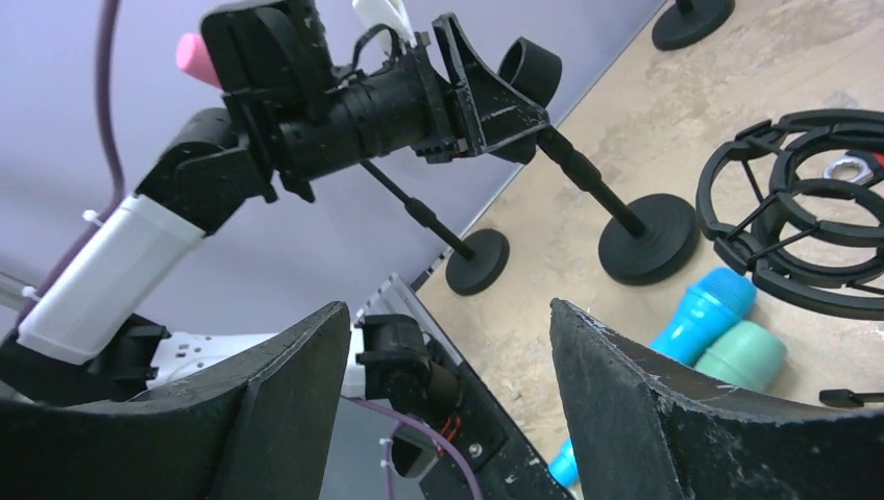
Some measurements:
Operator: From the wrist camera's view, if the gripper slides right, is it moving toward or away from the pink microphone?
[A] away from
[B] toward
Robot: A
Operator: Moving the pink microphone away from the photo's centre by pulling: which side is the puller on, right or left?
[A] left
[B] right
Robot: A
